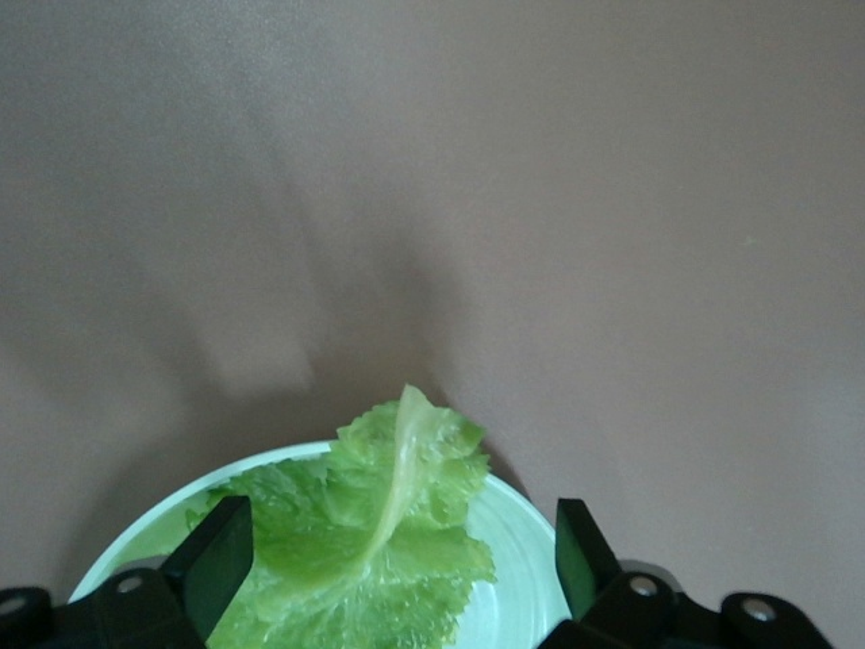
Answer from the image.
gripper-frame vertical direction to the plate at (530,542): Down.
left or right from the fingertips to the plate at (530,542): Right.
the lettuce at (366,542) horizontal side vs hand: Left.
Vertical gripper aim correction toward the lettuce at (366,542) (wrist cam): Down.
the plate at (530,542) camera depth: 0.208 m.
